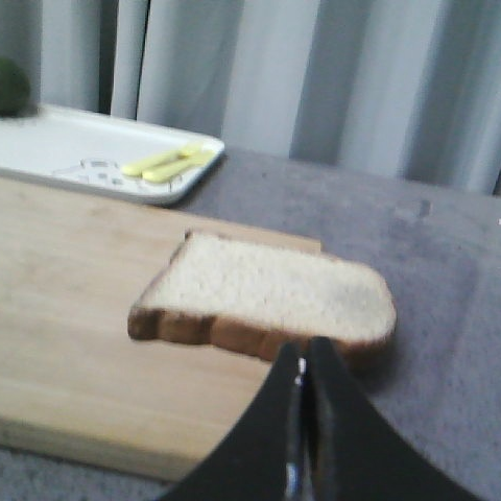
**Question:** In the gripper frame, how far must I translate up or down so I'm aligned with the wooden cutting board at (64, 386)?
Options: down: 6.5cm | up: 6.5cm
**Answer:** down: 6.5cm

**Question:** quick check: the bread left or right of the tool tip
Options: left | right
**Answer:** left

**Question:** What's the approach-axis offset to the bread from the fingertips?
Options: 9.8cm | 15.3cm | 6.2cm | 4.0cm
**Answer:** 15.3cm

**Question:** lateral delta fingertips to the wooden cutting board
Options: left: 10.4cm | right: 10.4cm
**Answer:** left: 10.4cm

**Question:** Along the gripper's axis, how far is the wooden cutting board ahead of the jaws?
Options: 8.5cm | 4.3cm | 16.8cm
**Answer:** 8.5cm

